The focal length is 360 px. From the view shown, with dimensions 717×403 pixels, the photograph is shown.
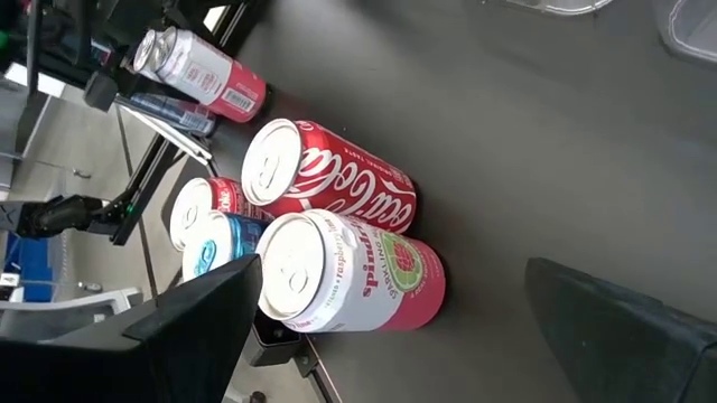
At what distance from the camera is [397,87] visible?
334 millimetres

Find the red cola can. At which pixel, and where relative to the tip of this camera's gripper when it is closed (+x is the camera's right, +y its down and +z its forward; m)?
[335, 184], offset (-0.025, -0.030, 0.105)

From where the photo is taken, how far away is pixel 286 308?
18.0 centimetres

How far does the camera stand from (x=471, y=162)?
269mm

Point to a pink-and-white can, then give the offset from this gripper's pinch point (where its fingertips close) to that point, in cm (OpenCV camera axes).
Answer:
[353, 274], offset (-1.4, 1.6, 6.8)

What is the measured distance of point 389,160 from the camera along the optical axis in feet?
1.049

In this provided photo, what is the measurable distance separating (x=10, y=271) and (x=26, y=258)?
0.515ft

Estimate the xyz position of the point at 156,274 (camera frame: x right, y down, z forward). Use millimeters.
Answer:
(-1407, 492, 2484)

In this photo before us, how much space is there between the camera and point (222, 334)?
0.268 feet

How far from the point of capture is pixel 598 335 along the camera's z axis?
0.078 metres

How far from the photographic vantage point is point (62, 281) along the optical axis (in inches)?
126.64

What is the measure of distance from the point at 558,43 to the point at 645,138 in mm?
90

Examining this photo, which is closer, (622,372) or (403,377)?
(622,372)

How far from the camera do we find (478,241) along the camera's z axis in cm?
25.1

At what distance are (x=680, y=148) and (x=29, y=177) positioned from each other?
6650mm

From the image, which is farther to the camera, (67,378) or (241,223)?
(241,223)

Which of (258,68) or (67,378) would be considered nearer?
(67,378)

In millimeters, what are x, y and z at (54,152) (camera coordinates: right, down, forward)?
(-4003, -664, 4692)
